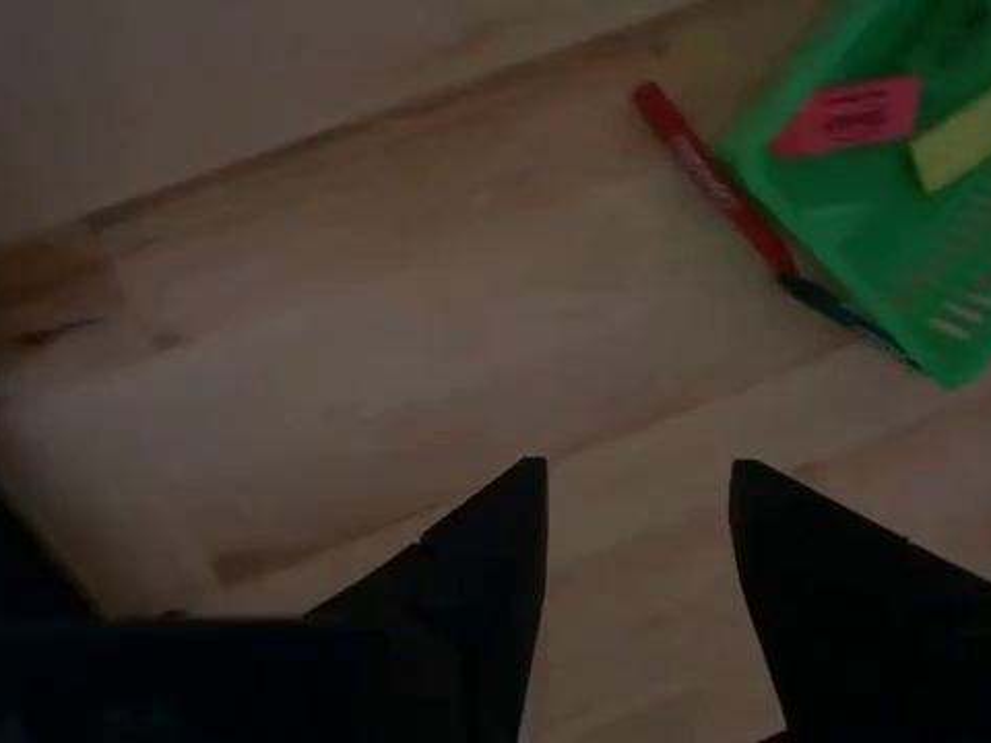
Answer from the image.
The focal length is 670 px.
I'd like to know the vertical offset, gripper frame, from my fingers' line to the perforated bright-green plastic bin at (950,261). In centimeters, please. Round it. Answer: Up 1 cm
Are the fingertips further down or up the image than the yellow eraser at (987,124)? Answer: Down
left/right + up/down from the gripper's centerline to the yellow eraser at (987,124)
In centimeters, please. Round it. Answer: Right 14 cm, up 6 cm
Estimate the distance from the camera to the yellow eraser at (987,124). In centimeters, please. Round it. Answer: 24 cm
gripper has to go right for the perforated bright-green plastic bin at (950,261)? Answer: Yes
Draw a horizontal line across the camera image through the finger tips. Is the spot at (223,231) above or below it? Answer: Above
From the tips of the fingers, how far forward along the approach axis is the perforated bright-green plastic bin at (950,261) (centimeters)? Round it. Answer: 15 cm
